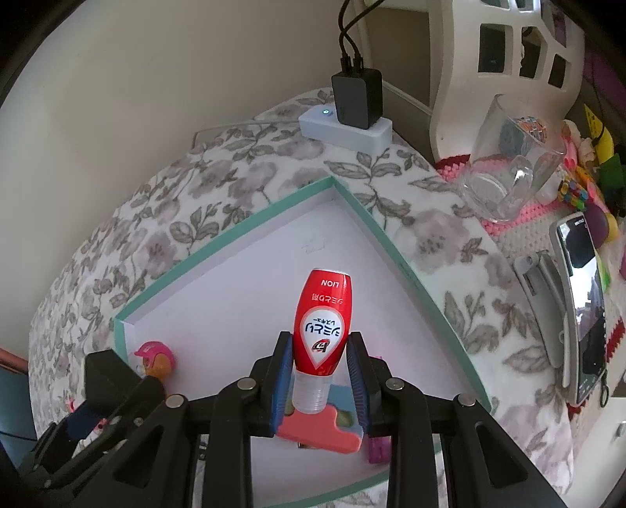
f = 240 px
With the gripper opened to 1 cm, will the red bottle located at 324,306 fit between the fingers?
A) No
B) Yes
A)

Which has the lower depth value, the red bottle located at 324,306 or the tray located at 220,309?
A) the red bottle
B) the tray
A)

